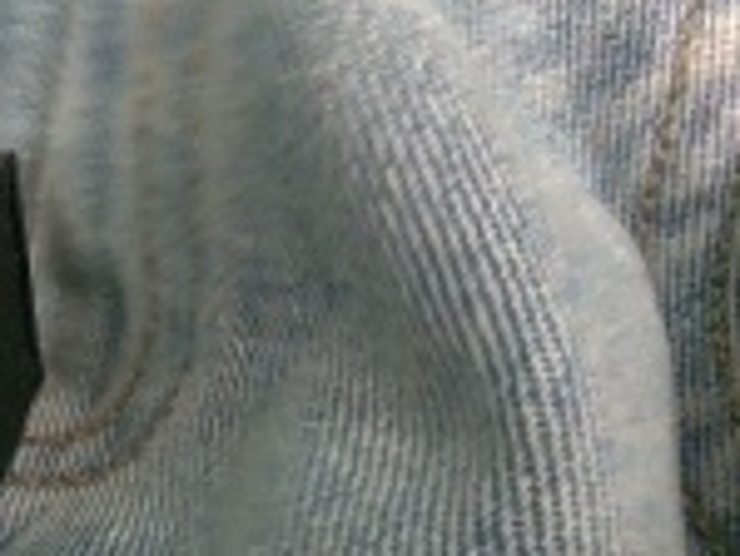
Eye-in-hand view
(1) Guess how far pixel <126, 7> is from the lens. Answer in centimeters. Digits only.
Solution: 10.5
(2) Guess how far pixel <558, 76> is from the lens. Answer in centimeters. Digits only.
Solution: 9.8
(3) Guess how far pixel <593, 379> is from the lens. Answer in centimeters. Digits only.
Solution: 7.1
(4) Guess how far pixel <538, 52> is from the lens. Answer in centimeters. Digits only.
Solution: 9.8
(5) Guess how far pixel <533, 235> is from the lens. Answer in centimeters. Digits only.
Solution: 7.5
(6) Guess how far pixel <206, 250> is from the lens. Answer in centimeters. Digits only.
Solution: 9.1
